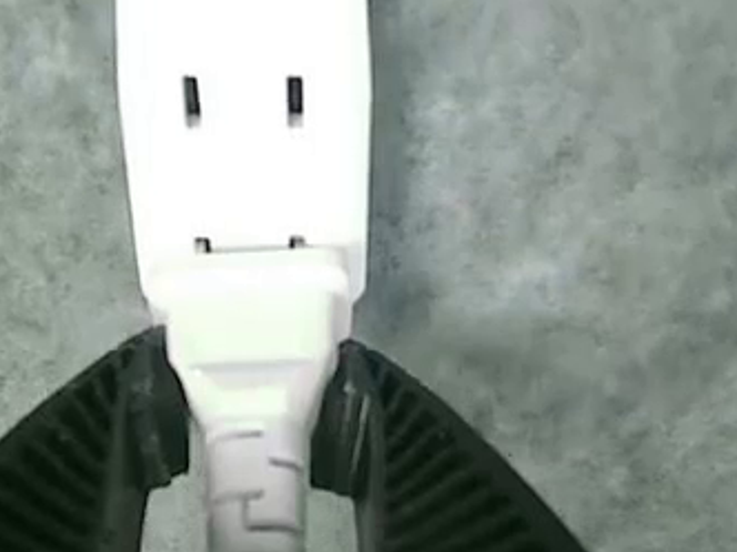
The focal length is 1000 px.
Is the surface at <123, 213> or the surface at <143, 187> the nearer one?
surface at <143, 187>
What is the Euclidean distance between the surface at <12, 229> and the surface at <405, 34>? Answer in centimetres.
6.6
How far off is the surface at <658, 548> from the surface at <338, 74>? Answer in centimetres.
10.8
Which lies at the greater depth: the surface at <12, 229> or the surface at <338, 74>?
surface at <12, 229>
Say whether the surface at <658, 548> is located less than 42 centimeters from the camera that shot this. Answer yes or no.
Yes.
